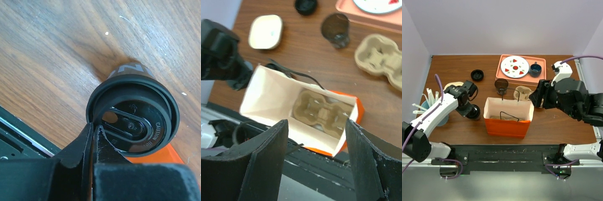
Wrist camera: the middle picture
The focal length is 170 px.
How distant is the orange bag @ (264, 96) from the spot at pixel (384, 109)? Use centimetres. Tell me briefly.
The spot at pixel (384, 109) and the orange bag @ (264, 96) sit about 34.8 cm from each other.
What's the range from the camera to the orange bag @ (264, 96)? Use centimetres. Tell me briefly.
From the viewpoint of this photo, the orange bag @ (264, 96) is 39.3 cm away.
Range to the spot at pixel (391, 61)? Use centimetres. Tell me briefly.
Along the camera's viewing axis, the spot at pixel (391, 61) is 43.0 cm out.
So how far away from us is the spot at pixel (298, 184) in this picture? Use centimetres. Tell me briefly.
Looking through the camera, the spot at pixel (298, 184) is about 54.6 cm away.
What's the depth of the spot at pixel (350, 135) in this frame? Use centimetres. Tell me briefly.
From where the picture was taken, the spot at pixel (350, 135) is about 12.4 cm away.
